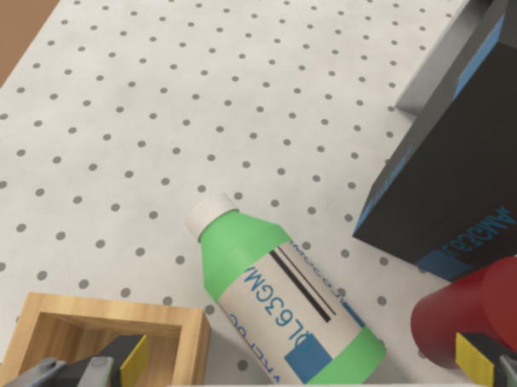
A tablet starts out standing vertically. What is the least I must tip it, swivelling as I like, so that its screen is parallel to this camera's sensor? 64 deg.
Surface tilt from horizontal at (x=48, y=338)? 90 deg.
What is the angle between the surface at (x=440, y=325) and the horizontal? 90 deg.
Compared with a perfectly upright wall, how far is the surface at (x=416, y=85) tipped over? 25 deg.
